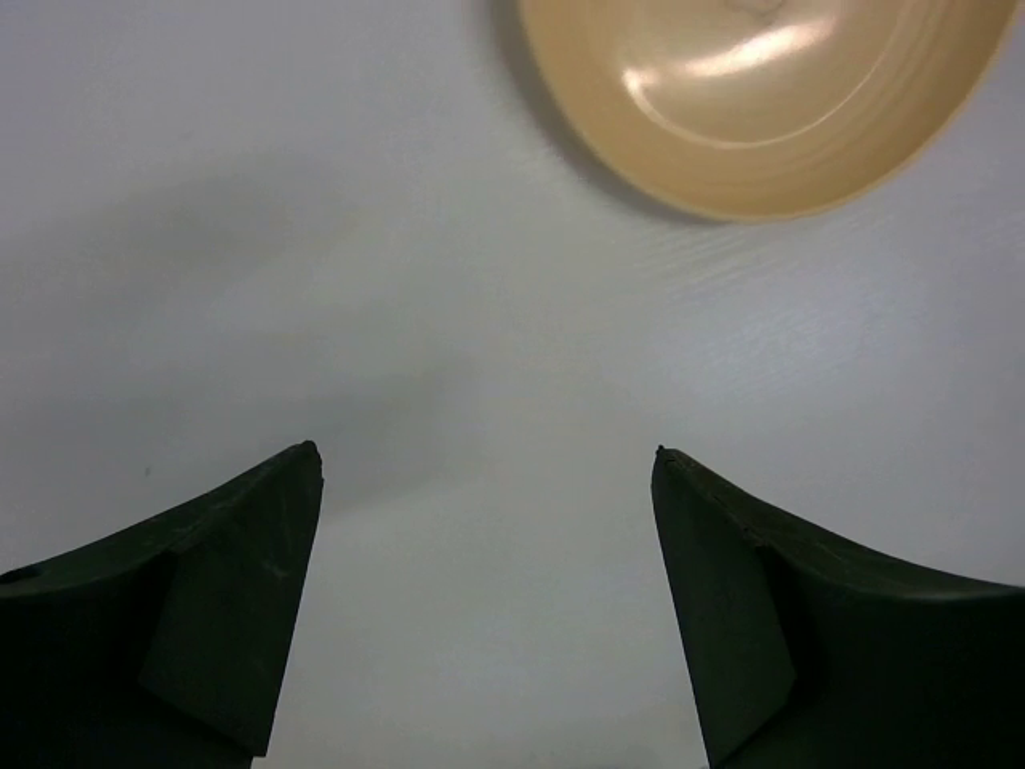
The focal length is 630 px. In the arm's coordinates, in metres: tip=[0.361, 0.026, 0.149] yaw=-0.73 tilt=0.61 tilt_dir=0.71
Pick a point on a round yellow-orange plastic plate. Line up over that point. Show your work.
Round yellow-orange plastic plate: at (734, 108)
Spot straight below the gripper: (475, 347)
Offset right in the picture ≈ 0.108 m
Offset up in the picture ≈ 0.098 m
Picture right, in the arm's axes = (cos(yaw), sin(yaw)) = (cos(-0.73), sin(-0.73)) = (0.745, -0.667)
Picture up, in the arm's axes = (-sin(yaw), cos(yaw)) = (0.667, 0.745)
Move = offset right × picture right + offset up × picture up = 0.108 × (0.745, -0.667) + 0.098 × (0.667, 0.745) = (0.146, 0.001) m
Target = tip + move = (0.361, 0.026) + (0.146, 0.001) = (0.507, 0.027) m
Length of the move = √(0.146² + 0.001²) = 0.146 m
Lined up to begin with (within 0.02 m)? 0.146 ≥ 0.02, so no
